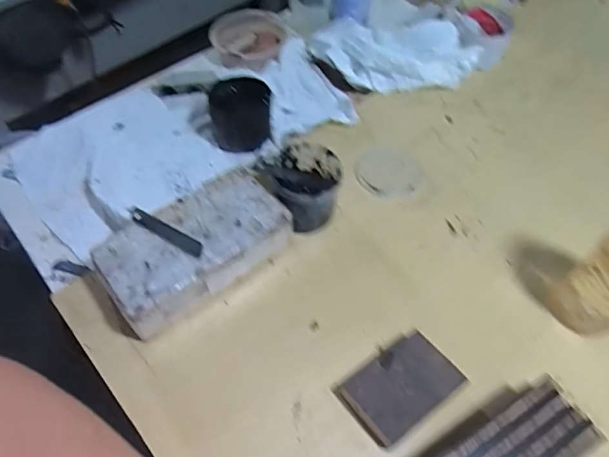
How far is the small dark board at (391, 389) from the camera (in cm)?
47.4
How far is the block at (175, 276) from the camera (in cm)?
54.3
